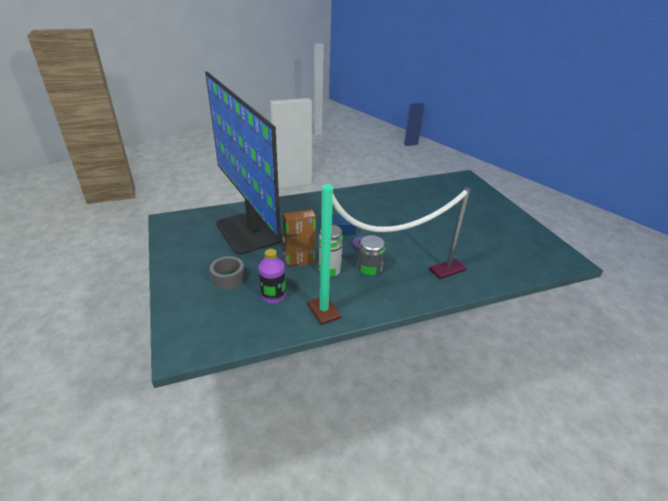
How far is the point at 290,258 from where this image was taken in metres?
1.316

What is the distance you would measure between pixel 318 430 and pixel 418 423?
37.9 cm

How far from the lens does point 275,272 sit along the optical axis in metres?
1.146

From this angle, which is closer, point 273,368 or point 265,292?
point 265,292

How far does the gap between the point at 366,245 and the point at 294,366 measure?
0.788 metres

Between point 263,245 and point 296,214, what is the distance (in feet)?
0.698

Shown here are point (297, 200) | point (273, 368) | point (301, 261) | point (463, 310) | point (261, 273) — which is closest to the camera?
point (261, 273)

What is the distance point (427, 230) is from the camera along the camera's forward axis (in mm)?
1533

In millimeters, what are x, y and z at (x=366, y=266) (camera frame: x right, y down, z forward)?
(99, 49, 1296)

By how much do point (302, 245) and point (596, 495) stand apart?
4.226ft

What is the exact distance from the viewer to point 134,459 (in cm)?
148.0

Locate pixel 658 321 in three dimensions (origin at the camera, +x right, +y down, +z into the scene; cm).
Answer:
(158.9, 35.0, 211.0)

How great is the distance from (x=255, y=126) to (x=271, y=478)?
1.136m

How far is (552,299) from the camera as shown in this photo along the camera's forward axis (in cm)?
221.5

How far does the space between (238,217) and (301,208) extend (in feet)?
0.776

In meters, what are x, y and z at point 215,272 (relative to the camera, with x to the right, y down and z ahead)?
(-0.340, 0.063, 1.230)

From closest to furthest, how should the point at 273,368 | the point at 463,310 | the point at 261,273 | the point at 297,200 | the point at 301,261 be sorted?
the point at 261,273 → the point at 463,310 → the point at 301,261 → the point at 297,200 → the point at 273,368

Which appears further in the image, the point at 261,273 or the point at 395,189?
the point at 395,189

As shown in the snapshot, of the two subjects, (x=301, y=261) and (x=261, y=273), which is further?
(x=301, y=261)

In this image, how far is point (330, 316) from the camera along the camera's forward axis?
1151 mm

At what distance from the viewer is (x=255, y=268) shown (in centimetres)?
132.7

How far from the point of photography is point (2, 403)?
163.2 cm

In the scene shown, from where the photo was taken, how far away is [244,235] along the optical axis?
57.11 inches
